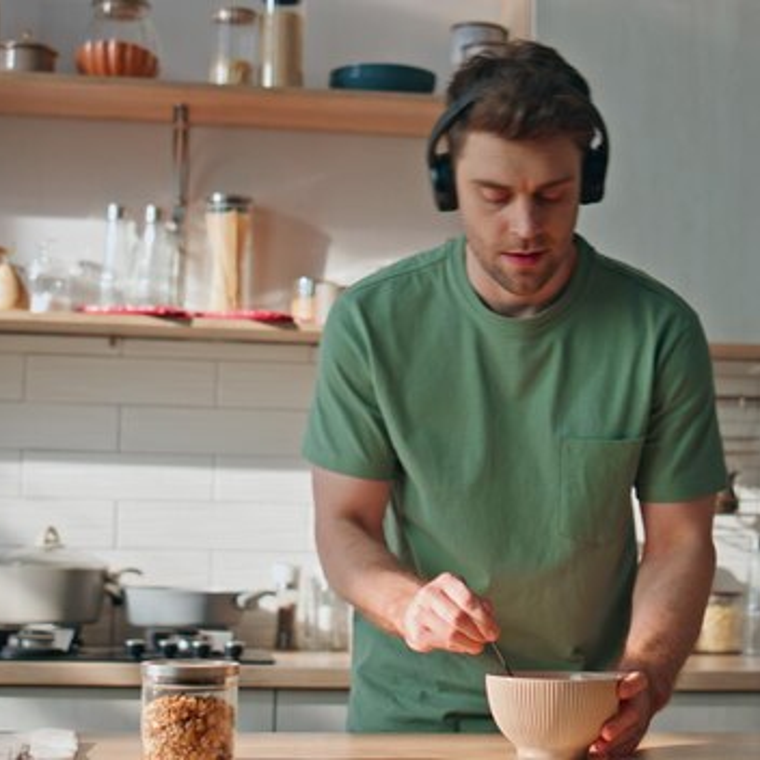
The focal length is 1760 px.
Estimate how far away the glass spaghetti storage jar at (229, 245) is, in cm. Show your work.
Opposite edges: (228, 193), (228, 313)
True size ≈ 27.5 cm
Size in pixels = 313 - 193 = 120 px
Depth = focal length · true size / size in pixels = 1760 · 27.5 / 120 = 403.3 cm
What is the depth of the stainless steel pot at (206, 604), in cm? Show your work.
Opposite edges: (122, 594), (273, 594)
True size ≈ 32.8 cm
Size in pixels = 273 - 122 = 151 px
Depth = focal length · true size / size in pixels = 1760 · 32.8 / 151 = 382.3 cm
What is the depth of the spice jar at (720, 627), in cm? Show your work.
Opposite edges: (719, 593), (719, 654)
True size ≈ 14.2 cm
Size in pixels = 654 - 593 = 61 px
Depth = focal length · true size / size in pixels = 1760 · 14.2 / 61 = 409.7 cm
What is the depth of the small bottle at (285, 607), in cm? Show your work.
Opposite edges: (286, 564), (286, 651)
True size ≈ 20.2 cm
Size in pixels = 651 - 564 = 87 px
Depth = focal length · true size / size in pixels = 1760 · 20.2 / 87 = 408.6 cm
